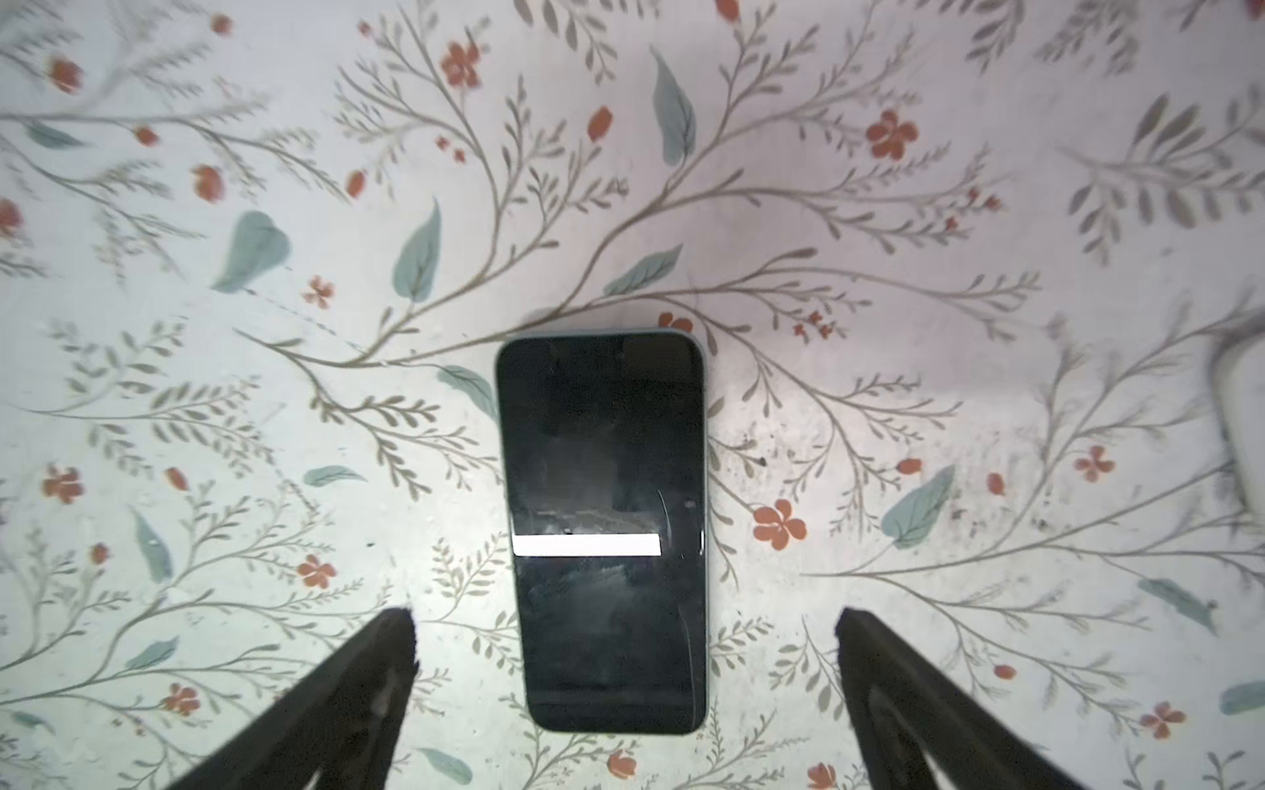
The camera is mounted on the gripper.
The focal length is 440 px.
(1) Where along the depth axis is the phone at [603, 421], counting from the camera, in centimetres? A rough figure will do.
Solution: That's 15cm.
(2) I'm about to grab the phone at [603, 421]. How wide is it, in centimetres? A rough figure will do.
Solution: The phone at [603, 421]: about 7cm.
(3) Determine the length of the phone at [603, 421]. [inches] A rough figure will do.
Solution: Best guess, 6in.
